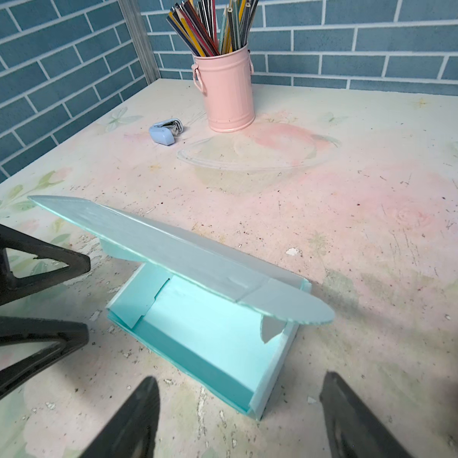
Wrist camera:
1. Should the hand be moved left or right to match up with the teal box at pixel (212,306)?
left
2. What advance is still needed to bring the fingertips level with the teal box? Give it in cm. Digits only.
14.5
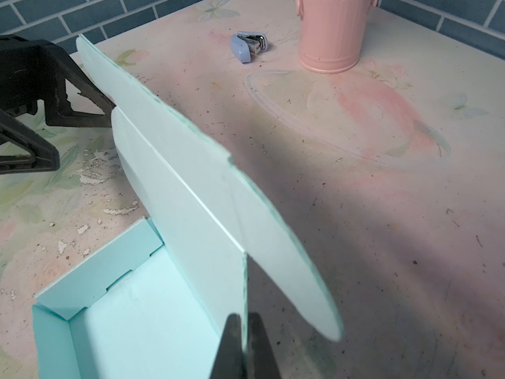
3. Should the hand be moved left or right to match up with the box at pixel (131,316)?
left
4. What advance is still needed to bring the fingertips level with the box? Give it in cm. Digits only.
9.3
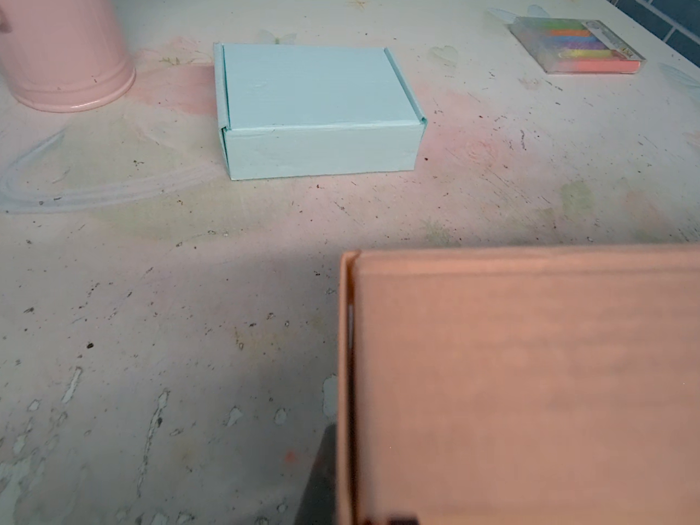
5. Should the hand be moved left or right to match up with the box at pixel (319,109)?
left
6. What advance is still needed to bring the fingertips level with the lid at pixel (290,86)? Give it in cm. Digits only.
23.9
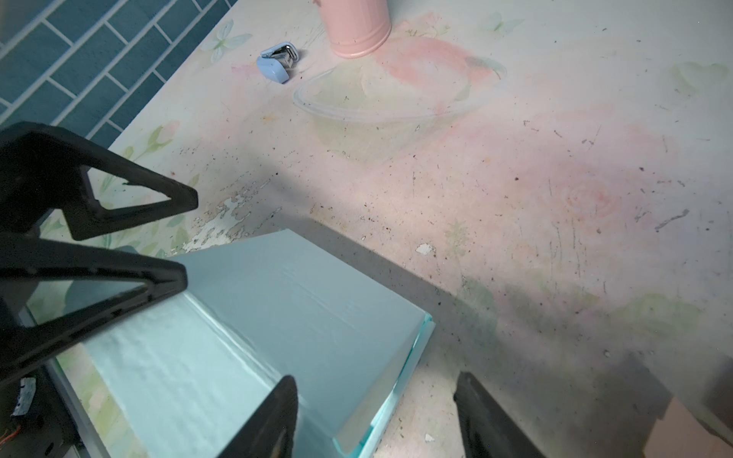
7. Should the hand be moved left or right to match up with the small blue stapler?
left
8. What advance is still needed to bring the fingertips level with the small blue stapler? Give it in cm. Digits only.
37.5
